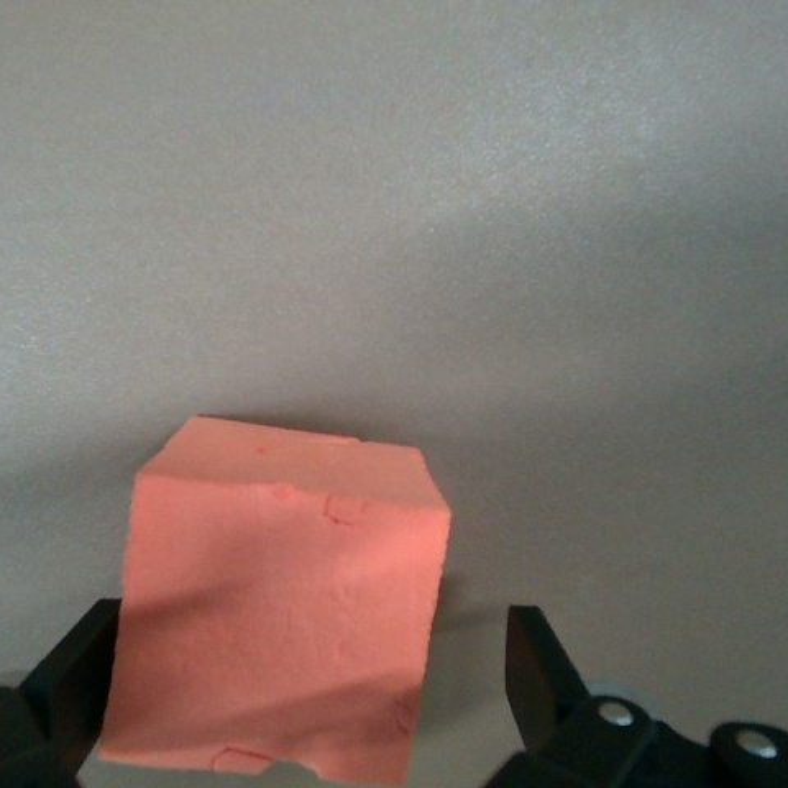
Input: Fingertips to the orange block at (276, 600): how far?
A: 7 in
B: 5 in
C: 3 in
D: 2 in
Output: D: 2 in
